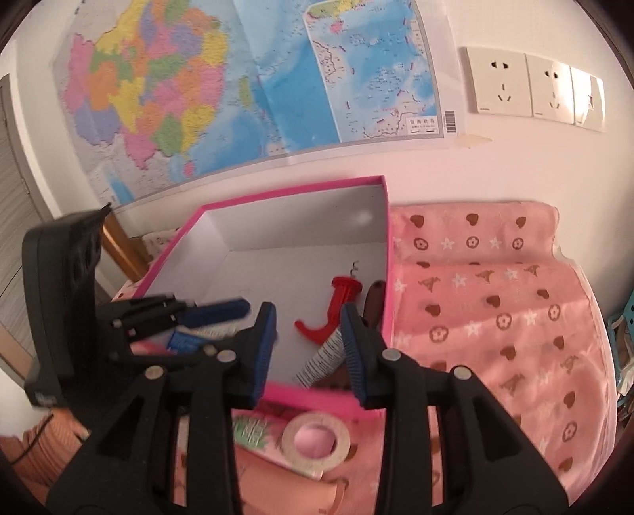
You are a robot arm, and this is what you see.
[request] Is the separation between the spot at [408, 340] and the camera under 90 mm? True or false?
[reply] false
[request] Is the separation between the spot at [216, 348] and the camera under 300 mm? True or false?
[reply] true
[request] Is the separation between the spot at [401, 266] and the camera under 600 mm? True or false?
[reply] true
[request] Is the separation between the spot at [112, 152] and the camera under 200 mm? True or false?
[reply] false
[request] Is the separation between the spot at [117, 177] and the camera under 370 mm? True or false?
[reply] false
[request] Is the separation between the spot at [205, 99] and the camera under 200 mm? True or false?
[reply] false
